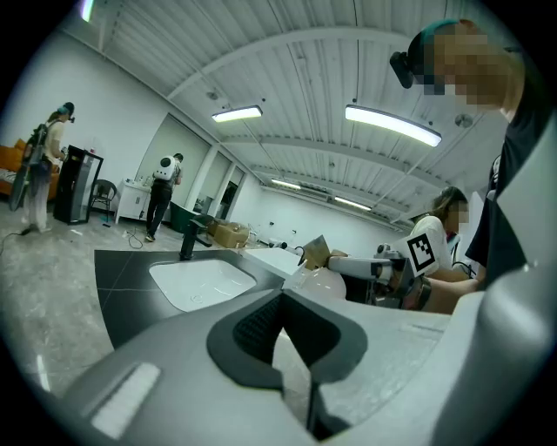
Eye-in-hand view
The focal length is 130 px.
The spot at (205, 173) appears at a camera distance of 135.1 in.
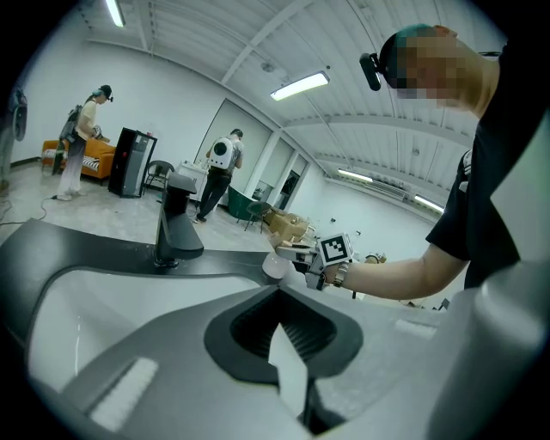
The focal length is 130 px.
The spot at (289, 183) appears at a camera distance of 174.5 in.
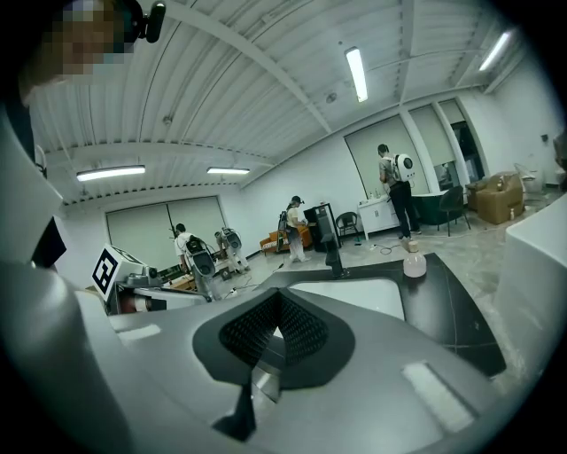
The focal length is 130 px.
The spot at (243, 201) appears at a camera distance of 197.2 in.
